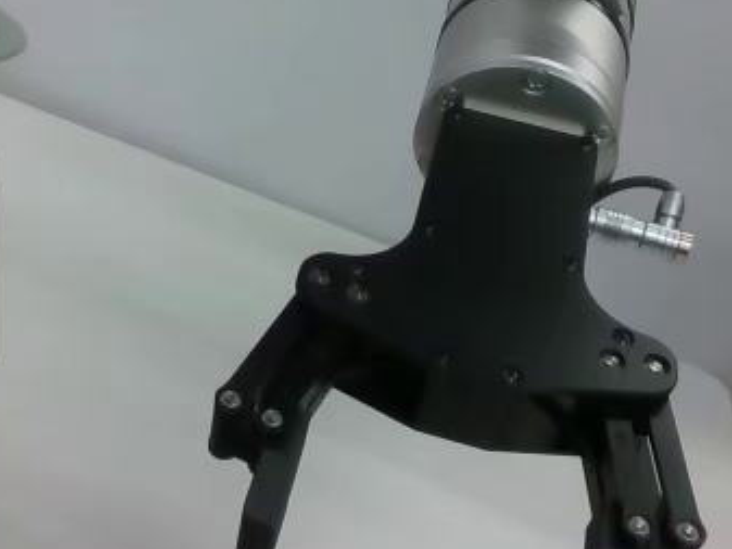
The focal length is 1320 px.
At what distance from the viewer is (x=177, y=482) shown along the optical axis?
1.761 ft

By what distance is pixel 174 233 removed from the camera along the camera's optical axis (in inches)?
30.93

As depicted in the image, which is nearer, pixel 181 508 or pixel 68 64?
pixel 181 508

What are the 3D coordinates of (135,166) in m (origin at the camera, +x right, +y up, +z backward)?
(-0.153, 0.073, -0.872)

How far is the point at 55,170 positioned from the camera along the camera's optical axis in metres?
0.81

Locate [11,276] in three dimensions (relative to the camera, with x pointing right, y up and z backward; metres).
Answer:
(-0.178, -0.001, -0.653)

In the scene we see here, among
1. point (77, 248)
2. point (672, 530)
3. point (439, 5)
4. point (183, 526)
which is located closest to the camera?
point (672, 530)

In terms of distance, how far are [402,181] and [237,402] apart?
0.56 m

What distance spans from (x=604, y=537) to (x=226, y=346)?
0.37 metres

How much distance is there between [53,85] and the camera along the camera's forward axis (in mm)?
906

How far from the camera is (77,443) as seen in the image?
1.752 ft

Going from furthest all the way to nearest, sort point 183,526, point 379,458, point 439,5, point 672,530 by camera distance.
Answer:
point 439,5 → point 379,458 → point 183,526 → point 672,530

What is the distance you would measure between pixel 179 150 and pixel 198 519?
0.44 m

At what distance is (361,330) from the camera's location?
0.34m

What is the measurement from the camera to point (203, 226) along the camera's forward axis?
813 mm

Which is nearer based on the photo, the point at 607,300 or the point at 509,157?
the point at 509,157

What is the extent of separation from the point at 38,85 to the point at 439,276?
2.062 ft

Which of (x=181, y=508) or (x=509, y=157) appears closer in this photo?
(x=509, y=157)

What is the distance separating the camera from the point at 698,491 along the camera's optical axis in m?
0.73

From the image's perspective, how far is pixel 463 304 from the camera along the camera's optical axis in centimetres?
34.4

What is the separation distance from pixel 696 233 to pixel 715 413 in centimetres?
11.8

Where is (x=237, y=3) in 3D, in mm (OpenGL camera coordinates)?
(-84, 180, -869)

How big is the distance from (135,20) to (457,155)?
57.8 cm
